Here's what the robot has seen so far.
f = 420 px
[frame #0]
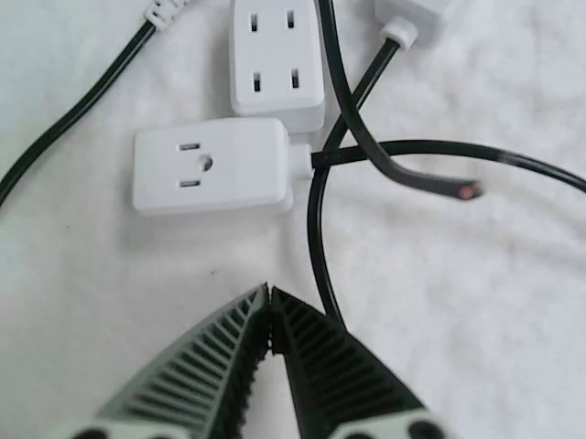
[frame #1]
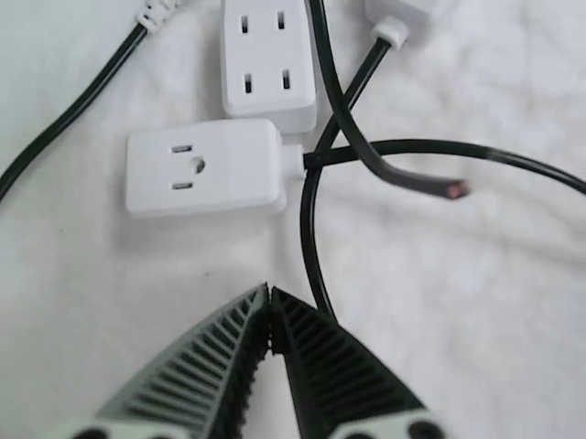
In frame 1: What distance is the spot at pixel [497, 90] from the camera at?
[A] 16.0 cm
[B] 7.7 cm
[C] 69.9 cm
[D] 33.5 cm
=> [A] 16.0 cm
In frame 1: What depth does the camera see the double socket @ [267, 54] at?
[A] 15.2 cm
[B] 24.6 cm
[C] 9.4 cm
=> [A] 15.2 cm
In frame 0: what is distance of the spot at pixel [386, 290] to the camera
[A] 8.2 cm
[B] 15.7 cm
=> [B] 15.7 cm
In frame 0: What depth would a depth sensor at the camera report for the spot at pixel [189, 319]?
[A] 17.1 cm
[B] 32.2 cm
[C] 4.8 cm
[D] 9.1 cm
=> [A] 17.1 cm
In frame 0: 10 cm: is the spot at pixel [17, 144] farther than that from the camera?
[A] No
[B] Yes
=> [B] Yes
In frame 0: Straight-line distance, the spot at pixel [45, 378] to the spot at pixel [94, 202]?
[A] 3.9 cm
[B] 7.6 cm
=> [B] 7.6 cm
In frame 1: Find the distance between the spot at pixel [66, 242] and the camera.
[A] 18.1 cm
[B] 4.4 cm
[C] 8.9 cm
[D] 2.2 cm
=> [A] 18.1 cm
